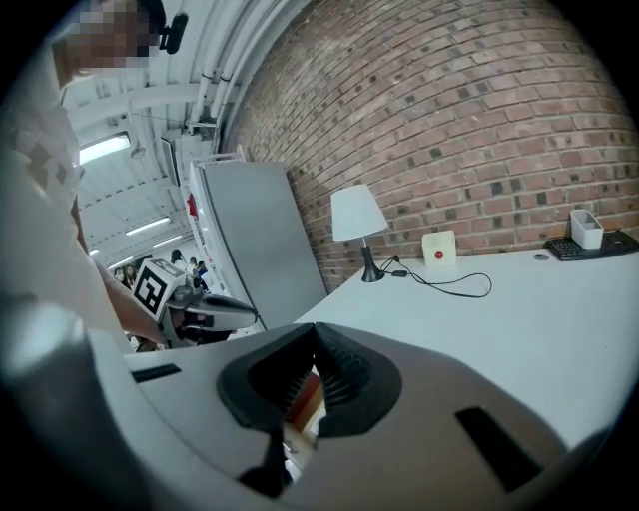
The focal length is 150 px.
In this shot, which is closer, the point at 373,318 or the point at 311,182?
the point at 373,318

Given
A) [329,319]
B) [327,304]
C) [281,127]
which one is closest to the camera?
[329,319]

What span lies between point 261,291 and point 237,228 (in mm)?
354

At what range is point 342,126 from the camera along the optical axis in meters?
0.614

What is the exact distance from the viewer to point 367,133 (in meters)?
0.555

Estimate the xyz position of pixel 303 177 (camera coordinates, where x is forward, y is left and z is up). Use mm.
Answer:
(927, 95, 483)

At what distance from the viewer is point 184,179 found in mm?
930

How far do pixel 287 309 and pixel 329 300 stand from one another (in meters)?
0.409

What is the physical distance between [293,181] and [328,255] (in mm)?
579

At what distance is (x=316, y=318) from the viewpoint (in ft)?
1.528

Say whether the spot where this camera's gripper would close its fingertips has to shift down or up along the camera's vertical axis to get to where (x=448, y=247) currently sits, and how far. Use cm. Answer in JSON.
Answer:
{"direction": "up", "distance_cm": 6.7}

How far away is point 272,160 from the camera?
3.549ft

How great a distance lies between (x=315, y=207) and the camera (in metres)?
0.954

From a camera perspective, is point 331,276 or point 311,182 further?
point 331,276

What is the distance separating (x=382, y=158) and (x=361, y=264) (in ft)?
1.858

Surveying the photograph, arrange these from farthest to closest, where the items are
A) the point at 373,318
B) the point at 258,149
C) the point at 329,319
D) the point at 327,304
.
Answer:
1. the point at 258,149
2. the point at 327,304
3. the point at 329,319
4. the point at 373,318

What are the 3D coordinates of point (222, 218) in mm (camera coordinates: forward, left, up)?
(656, 464, 160)

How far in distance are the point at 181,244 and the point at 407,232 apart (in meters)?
5.796

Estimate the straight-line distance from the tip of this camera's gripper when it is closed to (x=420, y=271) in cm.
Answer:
54.9

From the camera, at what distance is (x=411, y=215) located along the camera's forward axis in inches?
22.53

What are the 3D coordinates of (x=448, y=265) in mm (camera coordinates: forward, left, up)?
(440, -470, -54)

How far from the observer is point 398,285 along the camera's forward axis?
47.4 cm

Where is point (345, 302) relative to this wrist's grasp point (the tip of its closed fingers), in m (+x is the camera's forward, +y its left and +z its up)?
(0.393, -0.105, -0.126)

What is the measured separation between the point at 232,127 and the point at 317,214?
1683 millimetres

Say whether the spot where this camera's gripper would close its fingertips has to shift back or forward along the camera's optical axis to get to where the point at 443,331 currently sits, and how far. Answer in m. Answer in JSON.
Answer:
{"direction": "forward", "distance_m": 0.130}

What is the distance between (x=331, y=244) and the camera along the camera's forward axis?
0.967 metres
